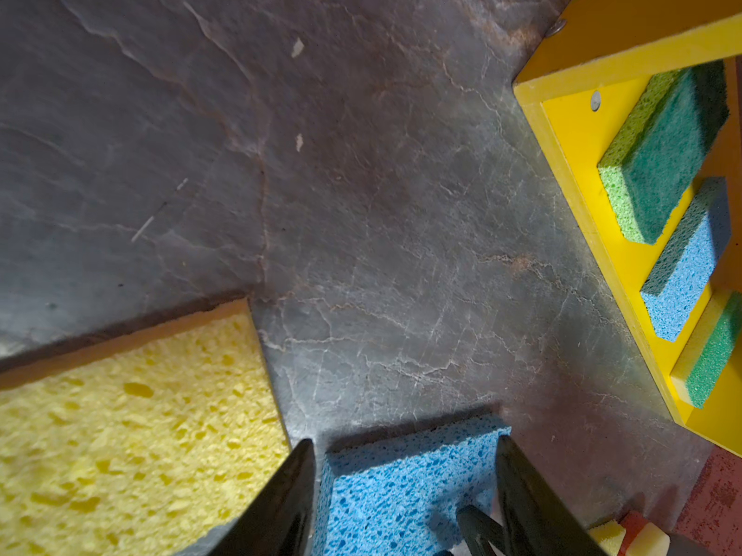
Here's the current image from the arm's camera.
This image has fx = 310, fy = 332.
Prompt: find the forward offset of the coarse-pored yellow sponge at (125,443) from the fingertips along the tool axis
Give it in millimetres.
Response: 5

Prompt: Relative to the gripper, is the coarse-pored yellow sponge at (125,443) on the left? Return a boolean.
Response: True

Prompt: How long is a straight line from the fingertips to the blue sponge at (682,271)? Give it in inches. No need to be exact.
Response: 12

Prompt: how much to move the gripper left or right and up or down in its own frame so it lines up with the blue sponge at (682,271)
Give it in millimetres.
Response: right by 235 / down by 26

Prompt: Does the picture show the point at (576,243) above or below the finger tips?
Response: Above

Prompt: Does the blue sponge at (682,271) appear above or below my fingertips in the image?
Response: Above

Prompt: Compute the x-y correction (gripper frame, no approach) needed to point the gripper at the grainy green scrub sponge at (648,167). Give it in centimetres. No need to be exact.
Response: right by 15 / up by 6

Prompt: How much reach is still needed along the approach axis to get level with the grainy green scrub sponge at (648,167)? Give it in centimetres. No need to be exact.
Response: 13

